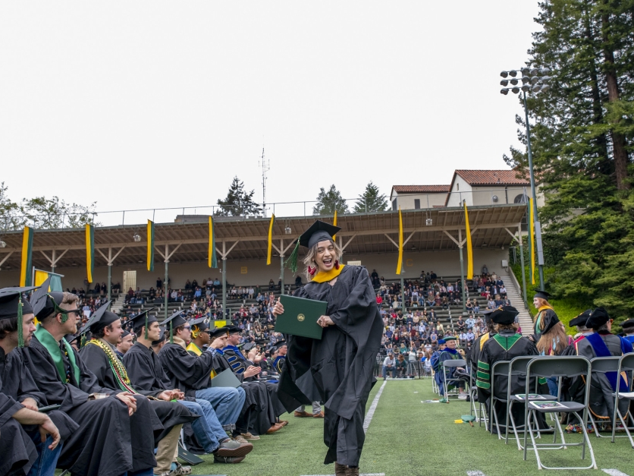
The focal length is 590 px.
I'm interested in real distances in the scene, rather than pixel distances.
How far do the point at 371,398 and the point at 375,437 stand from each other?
251 inches

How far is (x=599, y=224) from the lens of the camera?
2898 centimetres

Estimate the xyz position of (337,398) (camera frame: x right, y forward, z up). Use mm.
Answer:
(150, 4183, -1150)

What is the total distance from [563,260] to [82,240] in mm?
27481

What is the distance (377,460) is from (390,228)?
92.1ft

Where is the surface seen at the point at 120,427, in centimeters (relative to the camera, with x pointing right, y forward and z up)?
(-130, 392, -126)

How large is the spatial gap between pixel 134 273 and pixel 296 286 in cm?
1139

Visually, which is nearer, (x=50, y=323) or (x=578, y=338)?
(x=50, y=323)

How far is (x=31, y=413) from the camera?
341cm

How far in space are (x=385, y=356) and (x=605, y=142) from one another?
1680 centimetres

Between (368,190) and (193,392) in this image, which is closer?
(193,392)

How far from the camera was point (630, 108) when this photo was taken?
27.9 metres

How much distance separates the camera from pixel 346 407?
4099 millimetres

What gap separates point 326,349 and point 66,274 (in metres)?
39.1

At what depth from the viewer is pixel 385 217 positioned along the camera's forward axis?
32305 millimetres

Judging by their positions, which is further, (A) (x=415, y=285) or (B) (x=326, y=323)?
(A) (x=415, y=285)

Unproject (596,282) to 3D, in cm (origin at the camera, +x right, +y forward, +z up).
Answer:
(1296, 2676, -208)

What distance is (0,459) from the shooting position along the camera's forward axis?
126 inches

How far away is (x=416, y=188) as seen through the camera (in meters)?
55.2

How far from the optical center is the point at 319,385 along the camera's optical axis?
4.47 m

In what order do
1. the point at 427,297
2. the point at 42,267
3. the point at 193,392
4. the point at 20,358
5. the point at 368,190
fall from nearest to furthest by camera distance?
the point at 20,358
the point at 193,392
the point at 427,297
the point at 42,267
the point at 368,190

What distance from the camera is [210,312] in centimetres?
3269

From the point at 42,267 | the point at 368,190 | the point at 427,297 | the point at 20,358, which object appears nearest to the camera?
the point at 20,358
